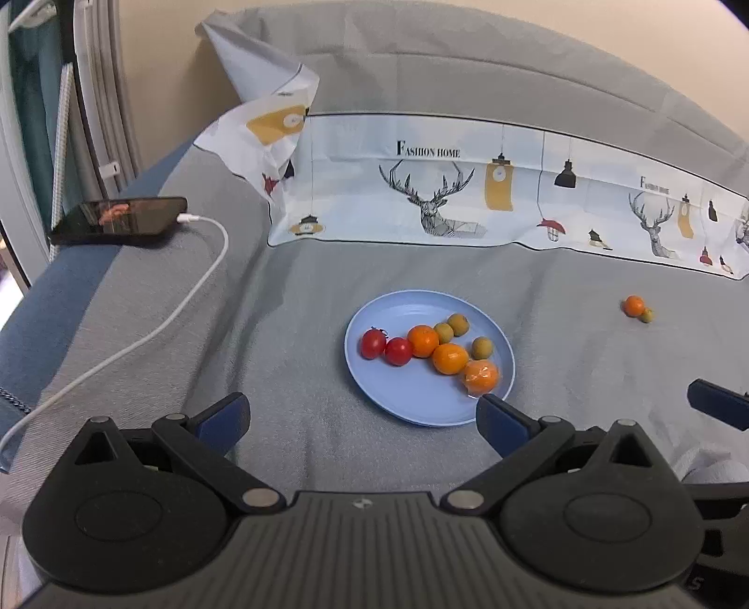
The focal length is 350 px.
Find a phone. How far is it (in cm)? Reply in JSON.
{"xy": [121, 220], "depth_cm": 27.9}
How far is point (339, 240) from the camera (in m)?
0.571
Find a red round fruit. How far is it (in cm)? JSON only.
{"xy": [399, 350], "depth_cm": 38.0}
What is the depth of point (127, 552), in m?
0.037
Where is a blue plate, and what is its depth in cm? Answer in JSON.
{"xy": [414, 392], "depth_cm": 36.8}
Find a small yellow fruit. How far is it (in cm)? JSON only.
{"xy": [458, 324], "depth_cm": 42.3}
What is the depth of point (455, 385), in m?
0.375
